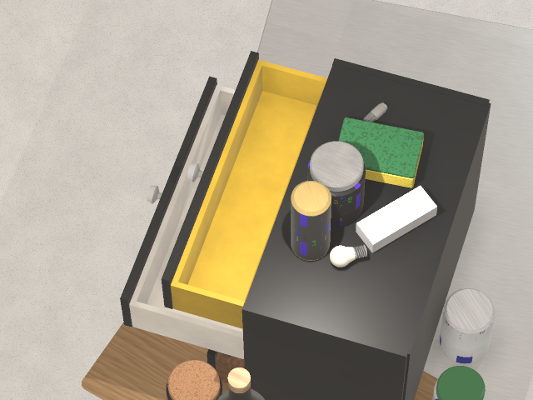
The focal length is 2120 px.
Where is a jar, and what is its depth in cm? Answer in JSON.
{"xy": [340, 179], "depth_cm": 281.7}
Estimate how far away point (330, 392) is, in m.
2.990
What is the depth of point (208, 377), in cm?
298.4
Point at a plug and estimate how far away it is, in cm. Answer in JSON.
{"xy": [376, 112], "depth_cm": 298.2}
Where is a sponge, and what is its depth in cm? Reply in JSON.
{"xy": [385, 150], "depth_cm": 292.8}
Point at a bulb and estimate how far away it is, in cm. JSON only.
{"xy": [346, 254], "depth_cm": 285.8}
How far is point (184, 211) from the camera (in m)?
3.147
